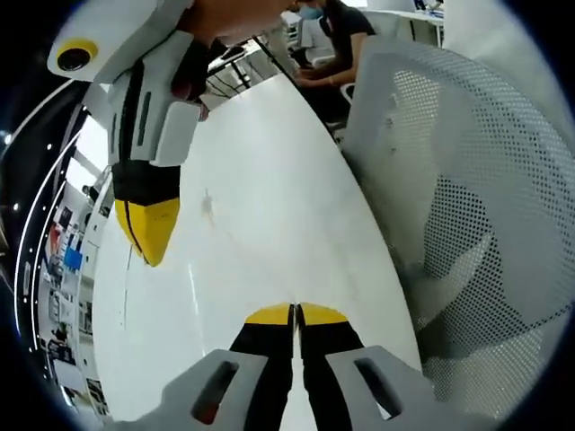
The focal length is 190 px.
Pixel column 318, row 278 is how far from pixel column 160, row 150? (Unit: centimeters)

17.8

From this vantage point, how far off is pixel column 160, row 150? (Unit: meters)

0.063

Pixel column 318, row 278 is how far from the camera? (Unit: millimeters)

190

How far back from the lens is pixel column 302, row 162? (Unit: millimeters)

276

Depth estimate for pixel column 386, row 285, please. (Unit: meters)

0.160

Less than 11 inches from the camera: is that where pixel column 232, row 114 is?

No.

